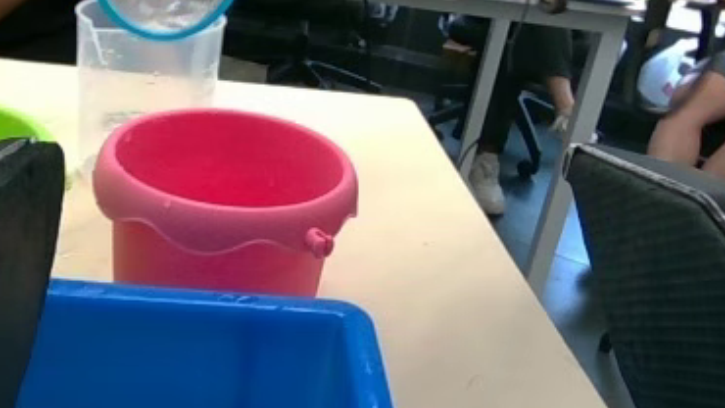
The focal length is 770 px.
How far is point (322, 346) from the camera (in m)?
0.263
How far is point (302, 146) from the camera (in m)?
0.366
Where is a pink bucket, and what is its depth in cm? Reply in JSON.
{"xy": [181, 163], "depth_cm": 38.1}
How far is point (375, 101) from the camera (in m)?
0.695
